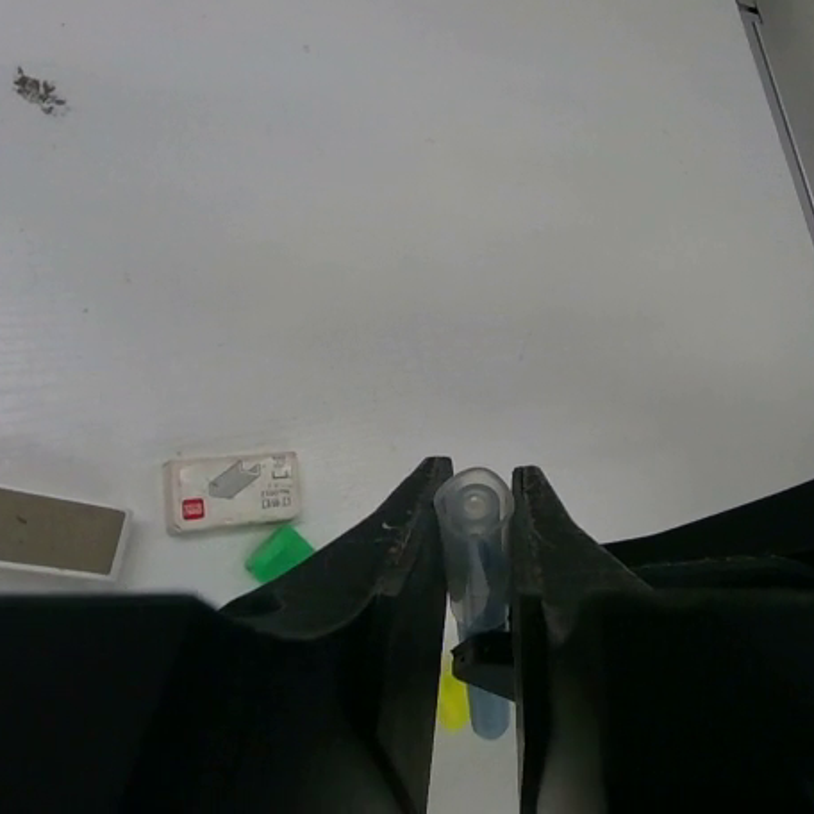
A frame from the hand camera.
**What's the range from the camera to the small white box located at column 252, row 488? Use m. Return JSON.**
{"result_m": 0.301}

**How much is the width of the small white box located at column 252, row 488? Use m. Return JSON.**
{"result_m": 0.029}

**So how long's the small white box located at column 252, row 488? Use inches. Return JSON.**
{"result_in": 2.1}

